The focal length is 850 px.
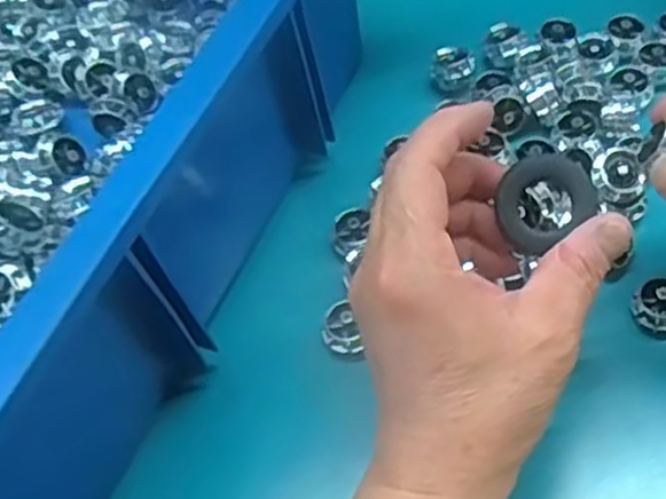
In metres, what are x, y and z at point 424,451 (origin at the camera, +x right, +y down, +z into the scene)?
(0.030, 0.066, 0.271)

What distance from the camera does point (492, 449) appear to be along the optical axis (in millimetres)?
268

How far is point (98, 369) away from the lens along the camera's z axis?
32.4 cm

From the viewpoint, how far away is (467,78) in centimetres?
45.4

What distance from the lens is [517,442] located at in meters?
0.270

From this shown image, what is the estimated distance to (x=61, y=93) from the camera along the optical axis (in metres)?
0.483

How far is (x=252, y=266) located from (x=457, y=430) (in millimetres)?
185

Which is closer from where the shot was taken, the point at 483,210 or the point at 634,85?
the point at 483,210

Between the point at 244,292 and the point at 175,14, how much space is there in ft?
0.596

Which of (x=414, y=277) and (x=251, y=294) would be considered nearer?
(x=414, y=277)

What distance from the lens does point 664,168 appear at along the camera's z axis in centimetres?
30.0

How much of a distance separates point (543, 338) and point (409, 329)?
0.148ft

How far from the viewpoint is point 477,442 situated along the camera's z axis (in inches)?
10.50

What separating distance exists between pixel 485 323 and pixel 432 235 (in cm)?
3.4

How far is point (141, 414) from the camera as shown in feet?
1.204

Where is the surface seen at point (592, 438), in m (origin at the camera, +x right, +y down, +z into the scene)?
(0.108, 0.079, 0.335)

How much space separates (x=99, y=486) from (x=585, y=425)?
199mm

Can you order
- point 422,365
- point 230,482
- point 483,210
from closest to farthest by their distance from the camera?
point 422,365 < point 483,210 < point 230,482

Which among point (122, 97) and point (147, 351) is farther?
point (122, 97)

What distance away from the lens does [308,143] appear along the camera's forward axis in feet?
1.397

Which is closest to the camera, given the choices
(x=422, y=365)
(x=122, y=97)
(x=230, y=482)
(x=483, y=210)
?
(x=422, y=365)

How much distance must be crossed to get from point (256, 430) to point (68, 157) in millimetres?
163

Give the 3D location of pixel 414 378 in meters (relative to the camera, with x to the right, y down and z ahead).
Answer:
(0.027, 0.042, 0.271)
